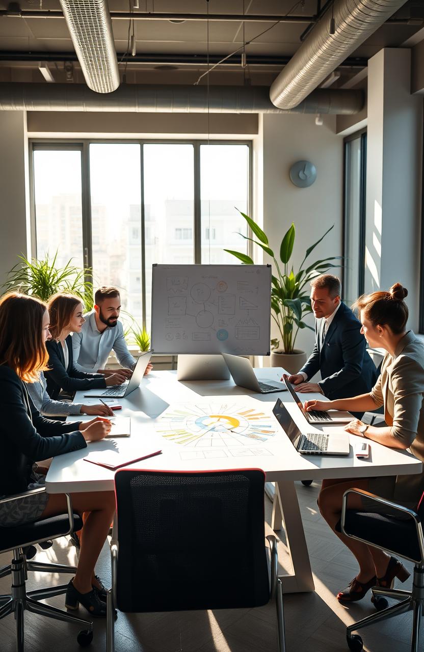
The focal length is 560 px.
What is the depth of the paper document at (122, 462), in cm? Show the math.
Endpoints: (84, 461), (161, 453)
Actual span ≈ 28.6 cm
Apparent span = sqrt((161 - 84)^2 + (461 - 453)^2) = 77 px
Distance = focal length * actual span / apparent span = 560 * 28.6 / 77 = 208.0 cm
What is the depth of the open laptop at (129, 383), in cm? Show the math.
Endpoints: (87, 397), (150, 351)
Actual span ≈ 43.2 cm
Apparent span = sqrt((150 - 87)^2 + (397 - 351)^2) = 78 px
Distance = focal length * actual span / apparent span = 560 * 43.2 / 78 = 310.2 cm
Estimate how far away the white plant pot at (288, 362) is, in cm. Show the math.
Endpoints: (270, 360), (306, 360)
Actual span ≈ 36.8 cm
Apparent span = 306 - 270 = 36 px
Distance = focal length * actual span / apparent span = 560 * 36.8 / 36 = 572.4 cm
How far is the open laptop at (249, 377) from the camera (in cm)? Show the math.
Endpoints: (222, 354), (277, 392)
Actual span ≈ 38.2 cm
Apparent span = sqrt((277 - 222)^2 + (392 - 354)^2) = 67 px
Distance = focal length * actual span / apparent span = 560 * 38.2 / 67 = 319.3 cm
